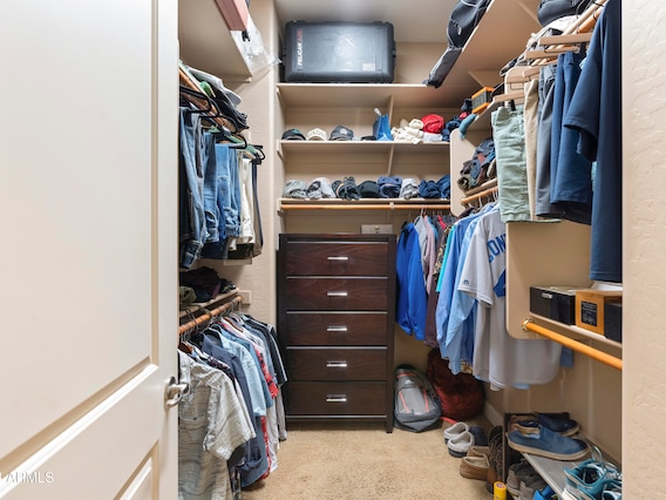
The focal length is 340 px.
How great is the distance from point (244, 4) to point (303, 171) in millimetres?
1248

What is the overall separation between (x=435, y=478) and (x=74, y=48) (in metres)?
2.09

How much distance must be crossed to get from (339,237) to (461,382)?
1.33 meters

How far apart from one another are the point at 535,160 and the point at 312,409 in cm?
187

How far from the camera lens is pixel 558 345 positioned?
1.41 metres

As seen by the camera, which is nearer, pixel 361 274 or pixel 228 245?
pixel 228 245

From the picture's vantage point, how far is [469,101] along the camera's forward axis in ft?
6.74

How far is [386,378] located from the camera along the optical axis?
215 cm

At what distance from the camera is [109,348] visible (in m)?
0.55

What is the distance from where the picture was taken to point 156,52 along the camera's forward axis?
28.2 inches

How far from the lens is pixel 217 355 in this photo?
1475 millimetres

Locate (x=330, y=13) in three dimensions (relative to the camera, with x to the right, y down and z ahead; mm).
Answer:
(-15, -1602, 2315)

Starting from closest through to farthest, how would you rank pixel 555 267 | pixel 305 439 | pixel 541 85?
1. pixel 541 85
2. pixel 555 267
3. pixel 305 439

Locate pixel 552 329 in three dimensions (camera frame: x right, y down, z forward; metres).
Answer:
(0.84, 0.30, 1.27)

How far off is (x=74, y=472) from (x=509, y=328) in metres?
1.29

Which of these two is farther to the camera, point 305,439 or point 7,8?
point 305,439

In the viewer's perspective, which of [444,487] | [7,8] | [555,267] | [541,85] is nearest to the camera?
[7,8]

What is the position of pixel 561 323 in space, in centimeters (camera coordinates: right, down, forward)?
(71, 23, 104)

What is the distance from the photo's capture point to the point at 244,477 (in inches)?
64.6

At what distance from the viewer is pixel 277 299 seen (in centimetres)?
220

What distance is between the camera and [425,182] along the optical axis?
94.2 inches

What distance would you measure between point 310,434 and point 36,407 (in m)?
2.00
